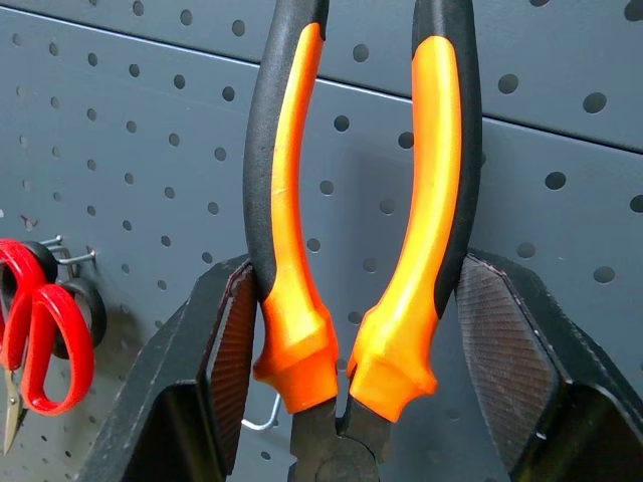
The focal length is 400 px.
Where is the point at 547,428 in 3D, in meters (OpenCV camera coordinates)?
(0.037, 0.030, 0.062)

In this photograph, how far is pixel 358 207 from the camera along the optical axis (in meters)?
0.150

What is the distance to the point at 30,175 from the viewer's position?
21.0cm

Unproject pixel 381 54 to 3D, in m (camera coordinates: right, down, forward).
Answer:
(0.022, -0.064, 0.135)

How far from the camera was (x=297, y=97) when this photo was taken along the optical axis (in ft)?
0.274

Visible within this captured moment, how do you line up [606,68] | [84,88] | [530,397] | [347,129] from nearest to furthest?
[530,397]
[606,68]
[347,129]
[84,88]

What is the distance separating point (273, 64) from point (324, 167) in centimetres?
6.9

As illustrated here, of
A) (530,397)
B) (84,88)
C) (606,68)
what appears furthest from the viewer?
(84,88)

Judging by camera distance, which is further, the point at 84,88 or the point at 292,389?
the point at 84,88

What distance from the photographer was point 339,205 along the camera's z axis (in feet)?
0.498

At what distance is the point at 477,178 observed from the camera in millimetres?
84

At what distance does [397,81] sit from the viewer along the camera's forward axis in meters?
0.135

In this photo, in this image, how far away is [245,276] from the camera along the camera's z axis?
83 mm

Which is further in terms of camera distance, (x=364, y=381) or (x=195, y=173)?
(x=195, y=173)

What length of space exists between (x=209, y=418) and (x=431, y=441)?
0.419ft

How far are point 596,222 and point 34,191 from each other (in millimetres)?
258

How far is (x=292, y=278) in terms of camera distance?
0.274 ft

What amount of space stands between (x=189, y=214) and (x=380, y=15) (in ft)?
0.363

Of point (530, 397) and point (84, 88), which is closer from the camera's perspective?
point (530, 397)

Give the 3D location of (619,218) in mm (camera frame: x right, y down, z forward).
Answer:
(94, -7, 121)

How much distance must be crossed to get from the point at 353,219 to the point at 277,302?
0.075 metres

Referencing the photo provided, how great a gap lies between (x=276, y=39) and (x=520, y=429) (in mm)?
88

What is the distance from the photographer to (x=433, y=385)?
0.273 feet
